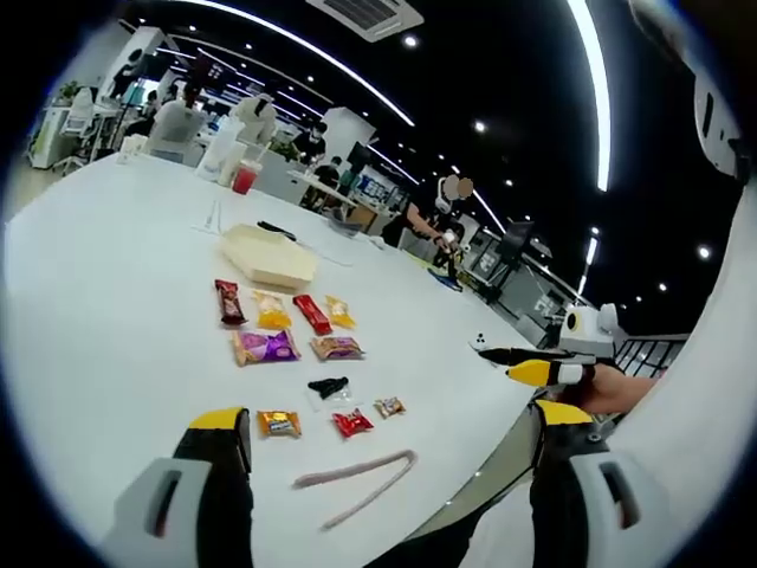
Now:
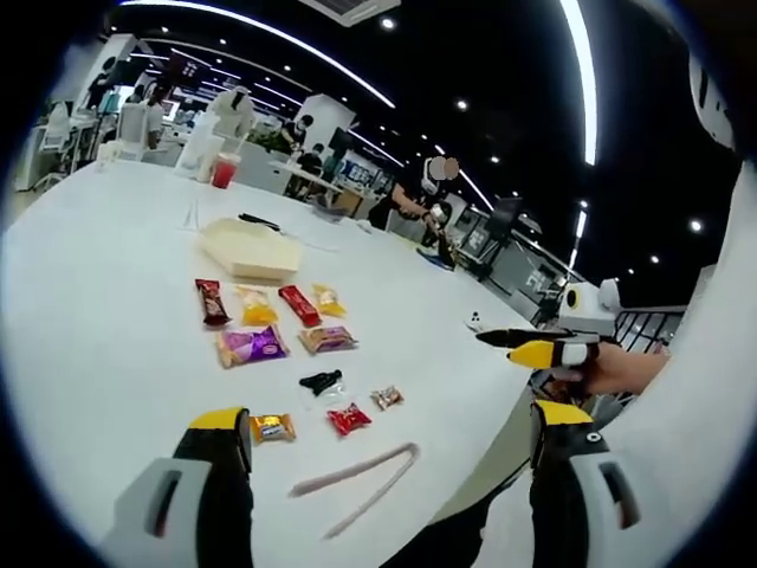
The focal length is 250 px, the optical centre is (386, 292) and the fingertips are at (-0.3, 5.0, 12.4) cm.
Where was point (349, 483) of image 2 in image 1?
[348, 481]
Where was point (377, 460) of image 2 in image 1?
[377, 463]
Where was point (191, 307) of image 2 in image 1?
[208, 306]
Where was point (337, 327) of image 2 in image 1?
[347, 337]
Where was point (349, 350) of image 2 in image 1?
[357, 360]
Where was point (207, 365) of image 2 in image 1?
[222, 362]
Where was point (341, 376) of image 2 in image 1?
[347, 383]
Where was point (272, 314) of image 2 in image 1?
[286, 319]
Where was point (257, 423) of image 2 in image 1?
[265, 418]
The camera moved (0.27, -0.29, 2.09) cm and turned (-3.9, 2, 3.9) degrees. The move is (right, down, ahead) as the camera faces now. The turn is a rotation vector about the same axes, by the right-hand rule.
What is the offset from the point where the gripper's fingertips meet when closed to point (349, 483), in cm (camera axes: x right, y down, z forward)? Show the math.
In image 1: (348, 481)
Lens distortion: noticeable, but triangulation still works here
Without the rotation = (348, 481) rotated by (3.9, -2, -3.9) degrees = (353, 459)
Shift in y = 459 - 483 = -24 px
Pixels from centre = 459 - 292 = 167 px
Depth = (focal length * move down - pixels from centre * move ahead) / shift = (250 * (-0.29) - 167 * 2.09) / (-24) = (-72.5 - 349.03) / (-24) = -421.53 / (-24) = 17.6 cm
Right of the camera ≈ -3.4 cm
Down from the camera ≈ 17.3 cm
Offset = (right, down, depth) - fingertips = (-3.4, 17.3, 17.6) - (-0.3, 5.0, 12.4) = (-3.1, 12.3, 5.2) cm
If I closed now, would that point be between the fingertips? no
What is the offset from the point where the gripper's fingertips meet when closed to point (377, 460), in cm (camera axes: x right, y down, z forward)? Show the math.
In image 1: (377, 463)
Lens distortion: too large to triangulate
Depth by eye ≈ 20.9 cm
Right of the camera ≈ -0.8 cm
Down from the camera ≈ 16.9 cm
Offset = (right, down, depth) - fingertips = (-0.8, 16.9, 20.9) - (-0.3, 5.0, 12.4) = (-0.5, 11.9, 8.5) cm
If I closed now, would that point be between the fingertips? no
